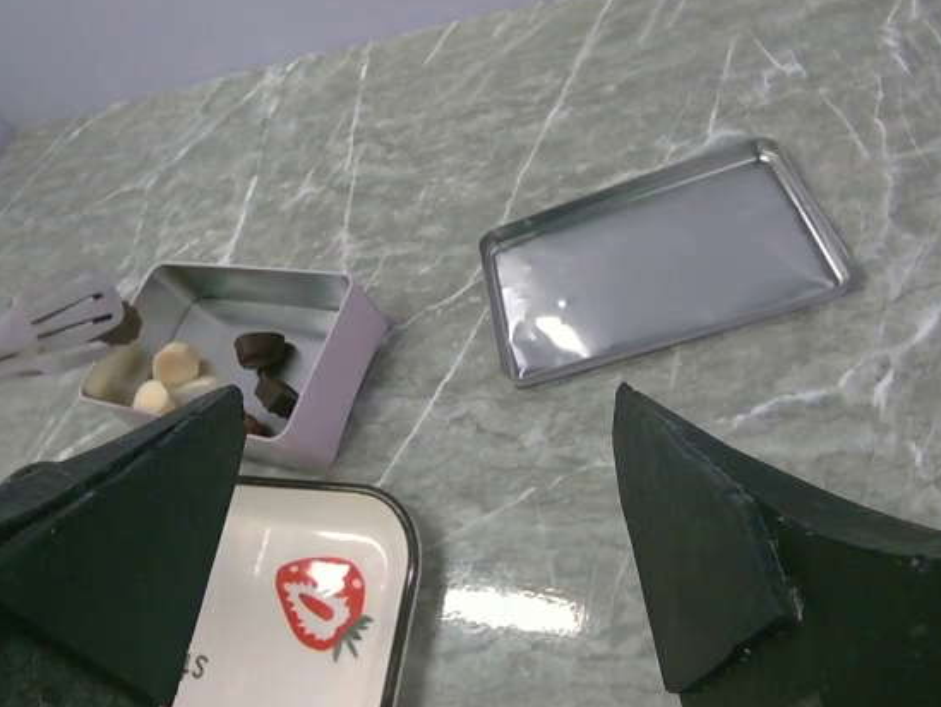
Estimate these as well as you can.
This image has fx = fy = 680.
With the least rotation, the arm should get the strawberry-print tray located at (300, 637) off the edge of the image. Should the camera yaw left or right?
right
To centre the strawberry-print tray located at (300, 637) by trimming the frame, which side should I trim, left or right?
right
